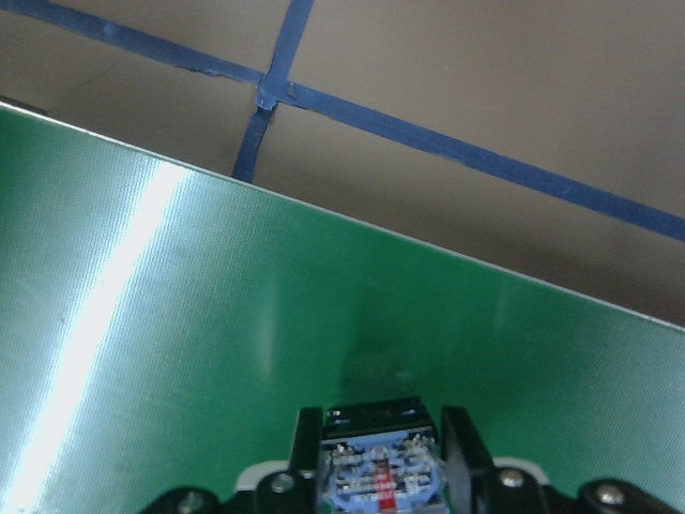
Q: I want to know how far the surface at (x=529, y=409) is from the camera. Report lengths in cm. Round it. Don't use digits.
A: seventeen centimetres
Q: is the surface at (x=124, y=84) nearer to camera compared to the surface at (x=369, y=459)
Yes or no?
A: no
Q: Is it the case that the surface at (x=122, y=447) lies farther from the camera than the surface at (x=257, y=115)? Yes or no?
A: no
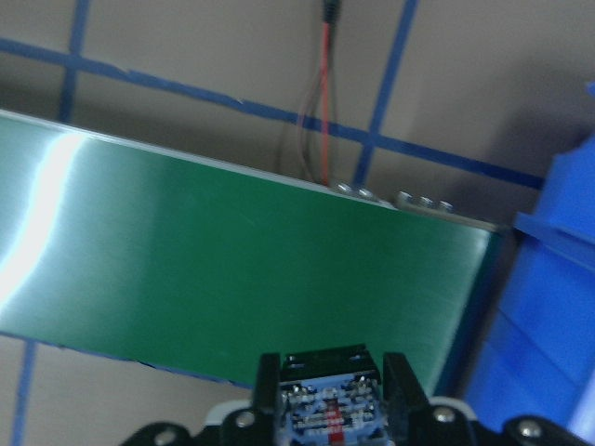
Q: I want to know how far the surface at (x=575, y=276) is from the camera. Report lengths in cm. Round it. Don't use digits.
A: twenty-eight centimetres
Q: is the surface at (x=251, y=424) nearer to camera compared to the surface at (x=9, y=273)
Yes or no?
A: yes
Q: Is it the case that the surface at (x=574, y=318) lies farther from the camera than the surface at (x=115, y=376)? Yes or no?
A: no
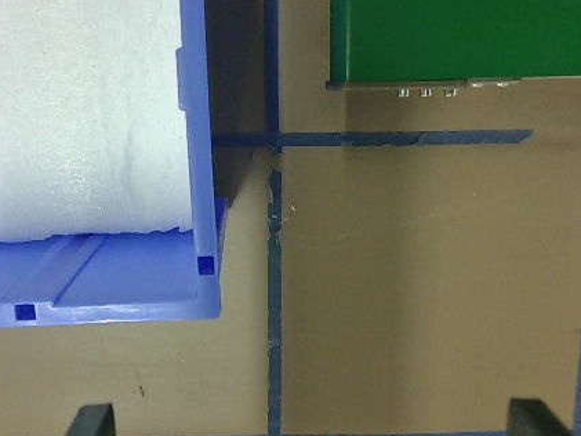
Q: I want to know how far the surface at (x=127, y=387) is from the camera. Report lengths in cm. Round it. Don't use digits.
A: fifty-one centimetres
Q: is the surface at (x=162, y=192) nearer to camera compared to the surface at (x=199, y=410)
Yes or no?
A: yes
Q: Is it the case that the surface at (x=420, y=36) lies farther from the camera than the surface at (x=124, y=396)? Yes or no?
A: no
